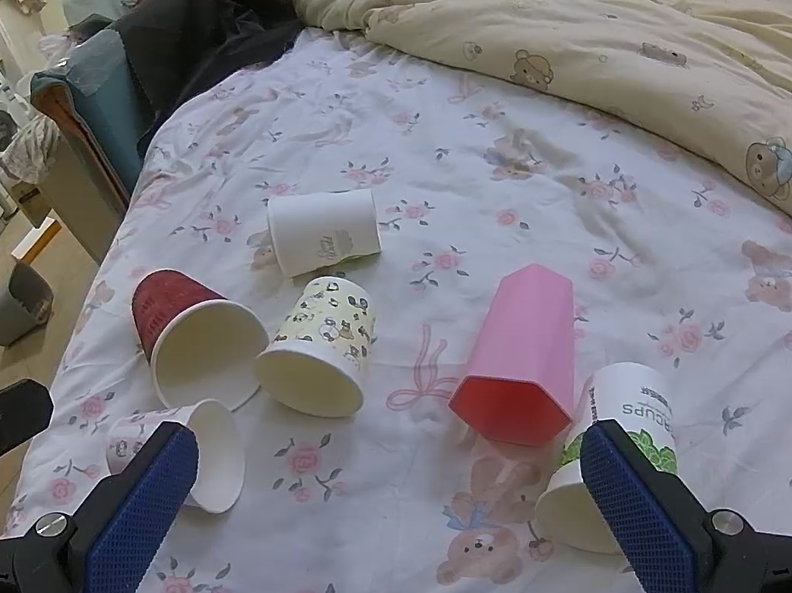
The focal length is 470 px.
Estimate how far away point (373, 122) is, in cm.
53.8
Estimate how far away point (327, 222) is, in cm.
35.3
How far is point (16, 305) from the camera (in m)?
1.156
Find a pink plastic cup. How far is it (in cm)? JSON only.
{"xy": [514, 392], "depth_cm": 22.5}
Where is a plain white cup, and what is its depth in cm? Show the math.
Pixel: (316, 231)
Opposite edges: (271, 238), (377, 226)
Apparent span = sqrt((377 - 271)**2 + (238 - 226)**2) = 107 px
Physical span ~ 8.1 cm
Distance = focal length * physical span / apparent span = 470 * 8.1 / 107 = 35.6 cm
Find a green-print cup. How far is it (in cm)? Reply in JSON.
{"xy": [625, 392], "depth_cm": 20.7}
